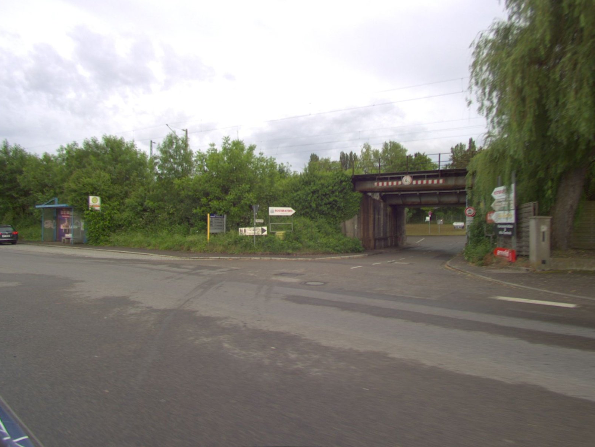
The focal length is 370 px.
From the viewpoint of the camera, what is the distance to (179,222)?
2428 centimetres

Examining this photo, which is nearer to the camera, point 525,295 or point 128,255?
point 525,295

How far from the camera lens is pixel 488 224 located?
17.3 metres

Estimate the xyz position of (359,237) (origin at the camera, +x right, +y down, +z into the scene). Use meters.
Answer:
(4.51, 0.96, 27.55)

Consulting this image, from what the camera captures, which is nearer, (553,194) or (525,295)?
(525,295)

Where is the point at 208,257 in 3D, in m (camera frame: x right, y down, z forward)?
(-4.36, 1.64, 17.93)

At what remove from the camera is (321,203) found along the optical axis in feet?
87.9

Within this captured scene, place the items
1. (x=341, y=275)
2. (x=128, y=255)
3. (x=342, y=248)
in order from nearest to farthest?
(x=341, y=275) → (x=128, y=255) → (x=342, y=248)

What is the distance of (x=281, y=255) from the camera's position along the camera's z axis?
20.3 m

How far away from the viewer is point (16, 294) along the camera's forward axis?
25.8ft

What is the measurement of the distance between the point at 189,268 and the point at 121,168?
19.9m

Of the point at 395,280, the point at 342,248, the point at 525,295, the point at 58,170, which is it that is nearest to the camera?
the point at 525,295

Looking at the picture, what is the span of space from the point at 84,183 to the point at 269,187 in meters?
13.6

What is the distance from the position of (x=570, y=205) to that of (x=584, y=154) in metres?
2.22

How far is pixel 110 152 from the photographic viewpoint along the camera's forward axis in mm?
32179

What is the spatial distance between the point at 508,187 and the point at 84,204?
25.9m

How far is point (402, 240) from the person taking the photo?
4151cm

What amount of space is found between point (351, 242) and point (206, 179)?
10975 millimetres

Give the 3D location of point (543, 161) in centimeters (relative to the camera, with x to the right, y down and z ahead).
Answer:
(982, -241, 1522)

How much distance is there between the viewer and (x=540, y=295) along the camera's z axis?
25.7 ft

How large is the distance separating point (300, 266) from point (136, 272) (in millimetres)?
5771

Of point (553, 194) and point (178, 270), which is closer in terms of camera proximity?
point (178, 270)

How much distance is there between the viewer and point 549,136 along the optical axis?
1310 centimetres
